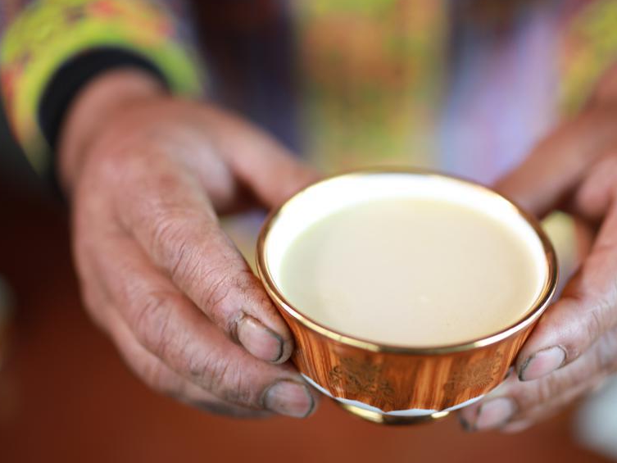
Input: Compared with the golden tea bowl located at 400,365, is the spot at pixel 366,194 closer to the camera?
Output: no
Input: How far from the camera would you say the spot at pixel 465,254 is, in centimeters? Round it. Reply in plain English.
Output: The spot at pixel 465,254 appears at a camera distance of 45 cm.
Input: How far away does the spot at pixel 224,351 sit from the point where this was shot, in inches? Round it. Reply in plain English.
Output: The distance from the camera to the spot at pixel 224,351 is 16 in.
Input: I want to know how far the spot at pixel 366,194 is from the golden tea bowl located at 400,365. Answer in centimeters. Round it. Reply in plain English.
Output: The actual distance between the spot at pixel 366,194 and the golden tea bowl located at 400,365 is close to 12 cm.
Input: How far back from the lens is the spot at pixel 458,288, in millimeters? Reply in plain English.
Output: The range from the camera to the spot at pixel 458,288 is 434 mm.
